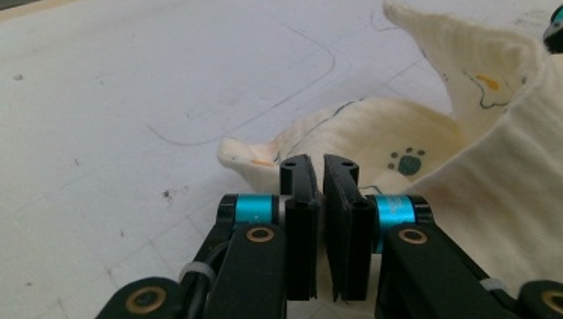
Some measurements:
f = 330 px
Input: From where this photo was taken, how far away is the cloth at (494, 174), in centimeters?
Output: Approx. 9.6 centimeters
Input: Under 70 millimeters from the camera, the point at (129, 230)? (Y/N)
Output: N
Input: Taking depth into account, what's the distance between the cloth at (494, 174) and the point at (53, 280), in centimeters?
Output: Approx. 17.0 centimeters
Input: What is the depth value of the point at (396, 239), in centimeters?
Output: Approx. 7.0 centimeters
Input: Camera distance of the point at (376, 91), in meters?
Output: Approx. 0.224 meters
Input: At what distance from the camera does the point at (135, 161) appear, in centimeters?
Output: Approx. 18.0 centimeters
